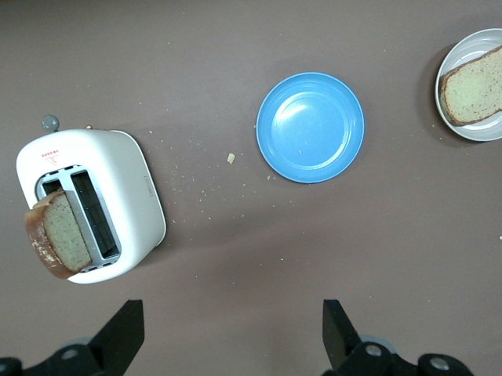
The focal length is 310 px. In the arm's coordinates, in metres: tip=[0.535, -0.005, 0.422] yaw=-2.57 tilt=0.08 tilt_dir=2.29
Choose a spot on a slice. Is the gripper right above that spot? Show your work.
Slice: pixel (52, 229)
Where the gripper would land: (245, 185)
Gap right in the picture ≈ -0.235 m
Gap up in the picture ≈ -0.014 m
Picture right, in the arm's axes = (cos(yaw), sin(yaw)) = (cos(-2.57), sin(-2.57)) = (-0.841, -0.541)
Picture up, in the arm's axes = (-sin(yaw), cos(yaw)) = (0.541, -0.841)
Move = gap right × picture right + gap up × picture up = -0.235 × (-0.841, -0.541) + (-0.014) × (0.541, -0.841) = (0.190, 0.139) m
New position = tip + move = (0.535, -0.005) + (0.190, 0.139) = (0.725, 0.134) m
Distance to move = √(0.190² + 0.139²) = 0.235 m
Lined up (within 0.02 m)? 0.235 ≥ 0.02, so no
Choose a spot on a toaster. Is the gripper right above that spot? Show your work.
Toaster: pixel (98, 166)
Where the gripper would land: (245, 185)
Gap right in the picture ≈ -0.199 m
Gap up in the picture ≈ 0.057 m
Picture right, in the arm's axes = (cos(yaw), sin(yaw)) = (cos(-2.57), sin(-2.57)) = (-0.841, -0.541)
Picture up, in the arm's axes = (-sin(yaw), cos(yaw)) = (0.541, -0.841)
Move = gap right × picture right + gap up × picture up = -0.199 × (-0.841, -0.541) + 0.057 × (0.541, -0.841) = (0.198, 0.060) m
New position = tip + move = (0.535, -0.005) + (0.198, 0.060) = (0.733, 0.055) m
Distance to move = √(0.198² + 0.060²) = 0.207 m
Lined up (within 0.02 m)? 0.207 ≥ 0.02, so no
